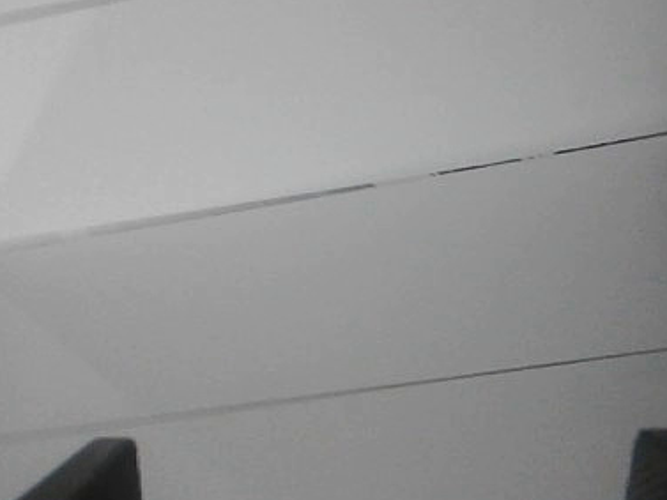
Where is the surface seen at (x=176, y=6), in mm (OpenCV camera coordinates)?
(-143, -223, 826)

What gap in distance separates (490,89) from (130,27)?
0.346 metres

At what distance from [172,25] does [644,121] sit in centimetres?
46.8

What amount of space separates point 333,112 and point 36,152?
1.017ft

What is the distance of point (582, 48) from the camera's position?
0.832 meters

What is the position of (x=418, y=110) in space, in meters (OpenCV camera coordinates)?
(0.085, -0.139, 0.880)

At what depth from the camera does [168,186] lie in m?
0.951

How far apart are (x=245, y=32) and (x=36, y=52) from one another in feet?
0.655

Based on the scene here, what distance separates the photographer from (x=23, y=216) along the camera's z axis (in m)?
0.984

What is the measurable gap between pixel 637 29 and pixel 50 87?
563mm

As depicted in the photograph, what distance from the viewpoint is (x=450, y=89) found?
2.833ft

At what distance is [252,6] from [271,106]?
104 mm

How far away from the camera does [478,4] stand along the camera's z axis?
80.9 cm

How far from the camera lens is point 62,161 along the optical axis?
0.938m

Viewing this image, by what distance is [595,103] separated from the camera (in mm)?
867

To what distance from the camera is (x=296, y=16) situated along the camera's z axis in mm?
826

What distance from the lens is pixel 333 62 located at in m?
0.853

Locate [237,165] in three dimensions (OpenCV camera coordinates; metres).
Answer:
(-0.099, -0.088, 0.930)
